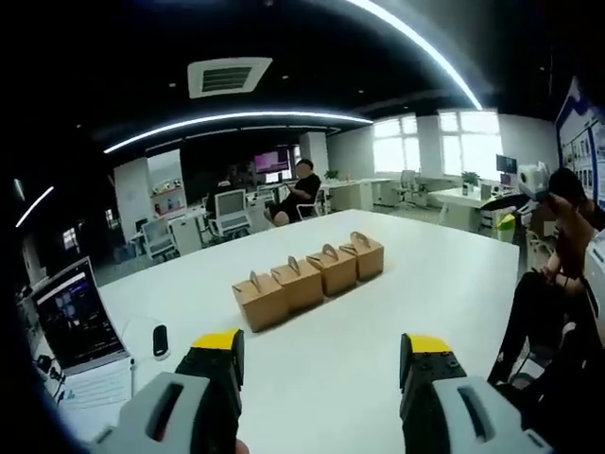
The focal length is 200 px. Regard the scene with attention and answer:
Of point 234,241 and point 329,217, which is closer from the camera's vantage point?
point 234,241

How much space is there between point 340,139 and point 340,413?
684.0cm

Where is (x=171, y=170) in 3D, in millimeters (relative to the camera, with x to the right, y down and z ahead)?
(-2823, -1406, 2920)

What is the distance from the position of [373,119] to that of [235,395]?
6.11m

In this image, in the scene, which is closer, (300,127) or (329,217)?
(329,217)

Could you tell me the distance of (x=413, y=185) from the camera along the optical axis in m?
4.38

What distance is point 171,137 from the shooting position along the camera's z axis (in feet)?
10.88

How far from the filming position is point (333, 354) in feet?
1.07

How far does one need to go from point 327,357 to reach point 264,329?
0.16m

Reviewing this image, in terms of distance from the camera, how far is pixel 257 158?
3121 millimetres

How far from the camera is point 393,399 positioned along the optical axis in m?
0.21

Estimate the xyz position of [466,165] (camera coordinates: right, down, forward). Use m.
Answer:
(3.363, -1.764, 3.317)

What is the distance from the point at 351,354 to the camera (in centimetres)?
32.0

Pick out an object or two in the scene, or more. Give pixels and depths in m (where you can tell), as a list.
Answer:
- open laptop (80, 334)
- white table (312, 359): 0.318 m
- small dark mouse (160, 340): 0.326 m

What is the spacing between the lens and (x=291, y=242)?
3.010 ft

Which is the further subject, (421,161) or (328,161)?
(328,161)

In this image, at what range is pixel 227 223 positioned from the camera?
249.3 cm

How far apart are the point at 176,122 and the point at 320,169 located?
4.72 meters
